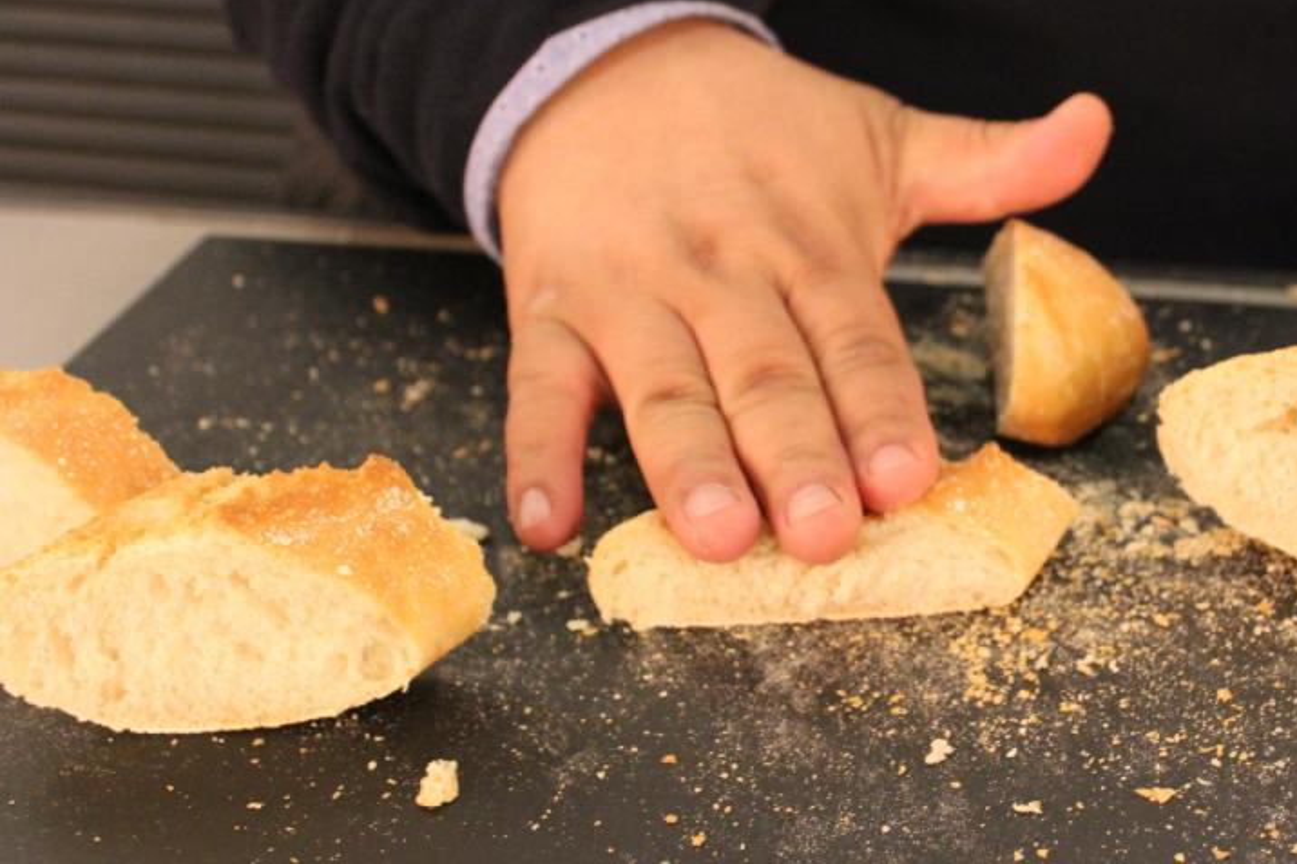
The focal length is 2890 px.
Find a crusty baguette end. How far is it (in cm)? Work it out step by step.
Location: (1058, 337)
Edge pixels: (1031, 225), (1080, 437)
Apparent size = √((1080 − 1031)² + (437 − 225)²) = 218 px
Actual size ≈ 5.7 cm
Depth = focal length × actual size / apparent size = 2890 × 5.7 / 218 = 75.6 cm
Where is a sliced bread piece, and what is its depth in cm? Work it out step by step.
Location: (868, 582)
Edge pixels: (595, 600), (1073, 518)
Apparent size = √((1073 − 595)² + (600 − 518)²) = 485 px
Actual size ≈ 11.6 cm
Depth = focal length × actual size / apparent size = 2890 × 11.6 / 485 = 69.1 cm
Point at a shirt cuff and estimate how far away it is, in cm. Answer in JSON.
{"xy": [553, 82], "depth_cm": 78.2}
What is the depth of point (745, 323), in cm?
72.2
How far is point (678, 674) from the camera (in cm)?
67.4
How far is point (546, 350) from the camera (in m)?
0.735
